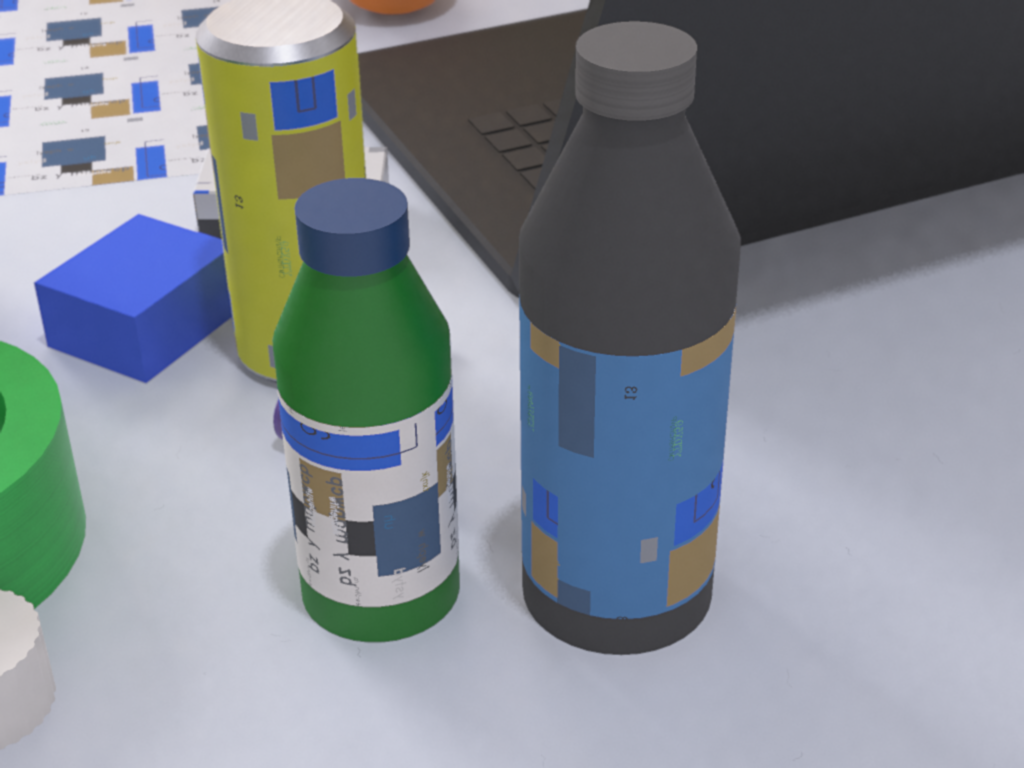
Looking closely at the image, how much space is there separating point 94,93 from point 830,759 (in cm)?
51.9

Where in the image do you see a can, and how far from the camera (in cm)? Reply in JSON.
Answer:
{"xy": [275, 143], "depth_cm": 54.0}

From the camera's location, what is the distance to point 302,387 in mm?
444

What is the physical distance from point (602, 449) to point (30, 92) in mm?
475

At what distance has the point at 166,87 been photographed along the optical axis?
2.654 feet

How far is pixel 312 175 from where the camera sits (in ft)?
1.80

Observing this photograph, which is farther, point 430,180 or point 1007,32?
point 430,180

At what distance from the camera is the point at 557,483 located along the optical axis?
0.46 m

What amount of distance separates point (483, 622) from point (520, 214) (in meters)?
0.23

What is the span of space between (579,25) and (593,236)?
44.6cm

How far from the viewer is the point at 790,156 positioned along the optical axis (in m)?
0.63

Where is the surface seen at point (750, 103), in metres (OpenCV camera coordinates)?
(0.086, -0.101, 0.589)

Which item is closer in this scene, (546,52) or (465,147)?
(465,147)

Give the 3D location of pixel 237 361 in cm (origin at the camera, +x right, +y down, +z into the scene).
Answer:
(-10.3, -0.8, 61.6)

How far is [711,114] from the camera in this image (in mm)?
585

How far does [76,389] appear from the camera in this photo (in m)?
0.60

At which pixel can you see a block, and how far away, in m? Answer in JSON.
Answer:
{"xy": [136, 297], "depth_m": 0.598}

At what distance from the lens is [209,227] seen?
2.234ft

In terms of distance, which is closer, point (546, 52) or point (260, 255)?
point (260, 255)
